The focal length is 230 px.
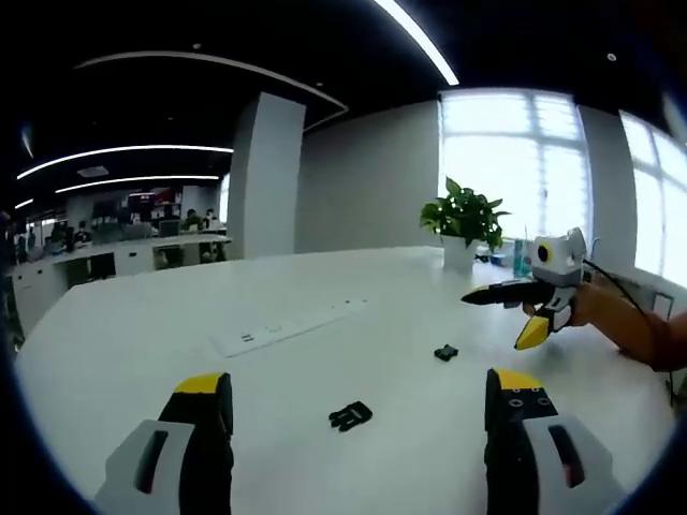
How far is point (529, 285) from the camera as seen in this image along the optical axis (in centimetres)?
26.3

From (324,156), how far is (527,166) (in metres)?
2.665

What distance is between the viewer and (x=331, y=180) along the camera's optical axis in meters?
3.000

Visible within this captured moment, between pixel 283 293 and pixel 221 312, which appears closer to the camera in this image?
pixel 221 312

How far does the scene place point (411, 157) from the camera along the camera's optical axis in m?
2.286

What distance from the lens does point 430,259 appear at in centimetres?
103.6

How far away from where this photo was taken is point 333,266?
2.432 feet

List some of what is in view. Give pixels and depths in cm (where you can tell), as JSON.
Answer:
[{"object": "white table", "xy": [161, 334]}, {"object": "white strip", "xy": [281, 326], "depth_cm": 30.7}, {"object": "potted plant", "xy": [465, 219], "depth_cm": 75.5}]

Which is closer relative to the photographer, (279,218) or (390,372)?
(390,372)

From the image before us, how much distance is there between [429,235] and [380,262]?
160.8cm

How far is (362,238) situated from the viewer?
2.809 meters

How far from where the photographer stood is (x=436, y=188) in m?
2.182

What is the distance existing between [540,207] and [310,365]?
7.766 ft

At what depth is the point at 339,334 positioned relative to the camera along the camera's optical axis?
29.8 centimetres

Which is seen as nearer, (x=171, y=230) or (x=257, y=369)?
(x=257, y=369)

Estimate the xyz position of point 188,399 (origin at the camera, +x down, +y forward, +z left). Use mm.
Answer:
(55, 65, 70)

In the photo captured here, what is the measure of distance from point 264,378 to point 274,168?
2.527 meters

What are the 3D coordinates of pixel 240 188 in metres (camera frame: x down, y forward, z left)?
(-0.893, 2.150, 1.234)
